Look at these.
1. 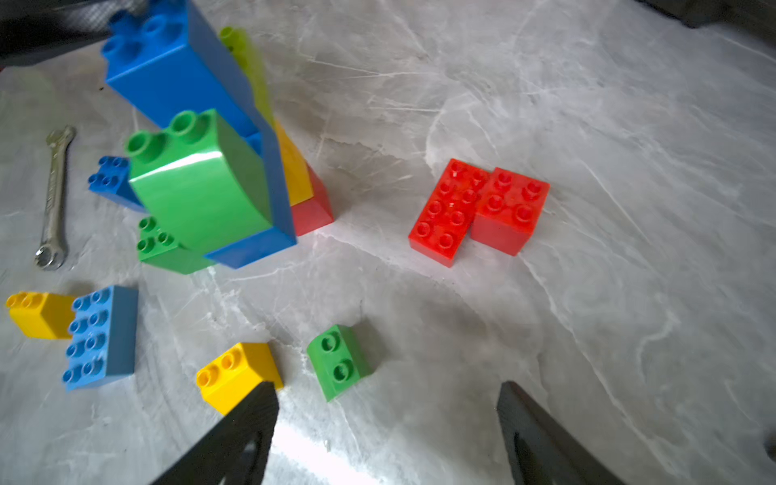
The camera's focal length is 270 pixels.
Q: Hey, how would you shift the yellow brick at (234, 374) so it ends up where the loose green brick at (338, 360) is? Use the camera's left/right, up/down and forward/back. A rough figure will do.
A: right by 6 cm, then up by 1 cm, then back by 1 cm
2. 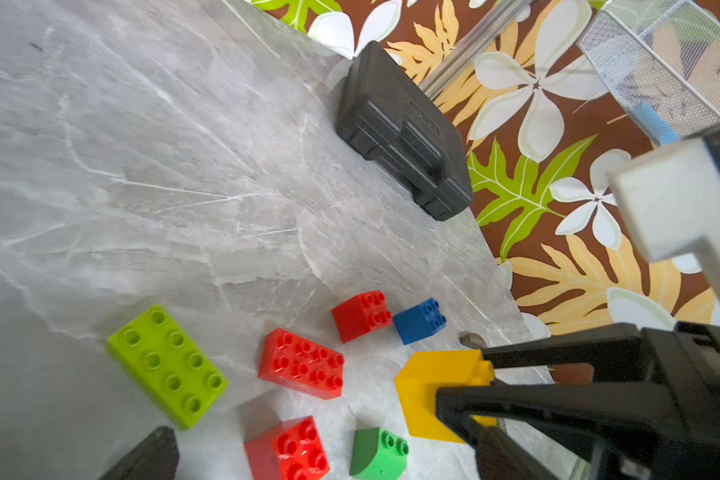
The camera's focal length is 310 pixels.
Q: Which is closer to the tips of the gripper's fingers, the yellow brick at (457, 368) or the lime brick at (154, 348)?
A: the yellow brick
